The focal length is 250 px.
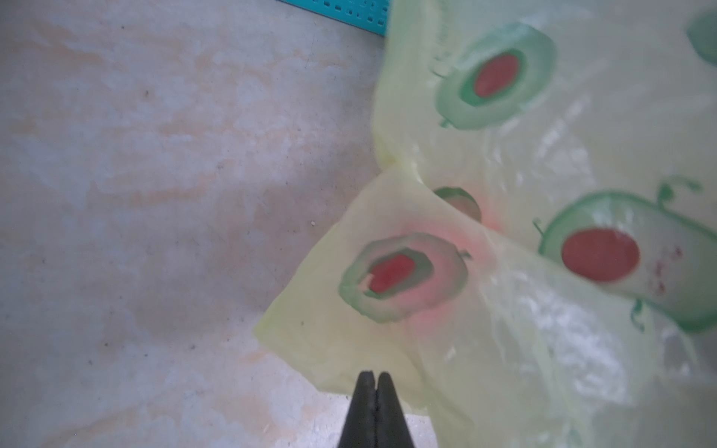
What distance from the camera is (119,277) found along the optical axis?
17.2 centimetres

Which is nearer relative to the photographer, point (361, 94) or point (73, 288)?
point (73, 288)

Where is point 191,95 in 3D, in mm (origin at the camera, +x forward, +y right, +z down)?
(210, -134, -96)

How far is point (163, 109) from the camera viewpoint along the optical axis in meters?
0.202

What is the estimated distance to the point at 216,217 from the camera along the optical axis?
0.195 m

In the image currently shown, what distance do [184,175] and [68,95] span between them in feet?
0.294

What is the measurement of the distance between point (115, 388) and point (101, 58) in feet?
0.721

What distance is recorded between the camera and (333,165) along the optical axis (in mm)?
228

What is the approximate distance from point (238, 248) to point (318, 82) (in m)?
0.158

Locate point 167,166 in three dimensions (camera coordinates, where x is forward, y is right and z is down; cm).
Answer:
(19.4, -14.3, -4.0)

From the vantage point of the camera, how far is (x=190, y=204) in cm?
19.2

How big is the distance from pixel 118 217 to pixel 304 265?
0.130 m

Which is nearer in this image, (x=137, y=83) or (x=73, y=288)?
(x=73, y=288)

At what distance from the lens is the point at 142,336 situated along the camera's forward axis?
167mm

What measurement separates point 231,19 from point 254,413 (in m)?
0.302

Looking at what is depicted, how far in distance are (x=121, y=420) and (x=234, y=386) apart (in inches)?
2.54

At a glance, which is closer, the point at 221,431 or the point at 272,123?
the point at 221,431

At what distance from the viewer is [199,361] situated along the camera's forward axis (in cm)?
17.2

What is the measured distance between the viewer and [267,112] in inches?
8.77

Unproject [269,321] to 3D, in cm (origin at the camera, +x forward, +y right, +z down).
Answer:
(18.8, -6.6, 6.9)

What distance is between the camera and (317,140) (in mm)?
229
